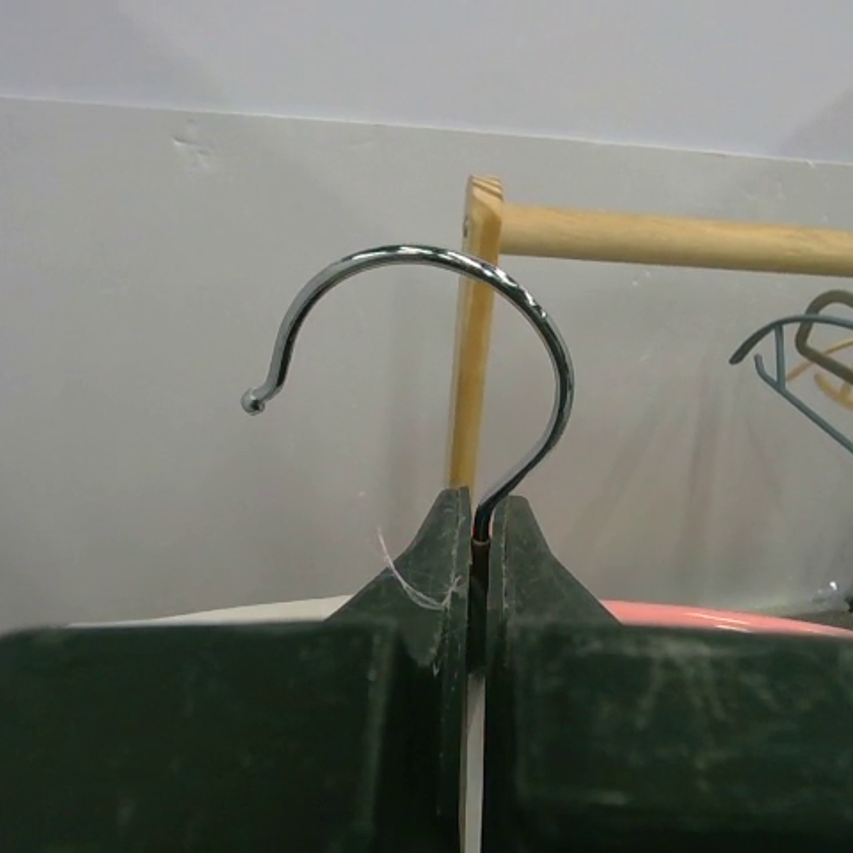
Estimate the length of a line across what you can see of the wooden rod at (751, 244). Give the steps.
Physical size ~ 2.6 cm
Edges: (749, 268), (753, 222)
Size in pixels = sqrt((753 - 749)**2 + (268 - 222)**2) = 46 px
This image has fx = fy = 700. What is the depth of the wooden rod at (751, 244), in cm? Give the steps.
Distance = focal length * physical size / size in pixels = 700 * 2.6 / 46 = 39.6 cm
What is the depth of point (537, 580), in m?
0.096
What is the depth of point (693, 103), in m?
0.587
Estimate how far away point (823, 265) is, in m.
0.411
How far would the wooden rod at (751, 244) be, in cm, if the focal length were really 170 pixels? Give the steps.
Distance = focal length * physical size / size in pixels = 170 * 2.6 / 46 = 9.6 cm
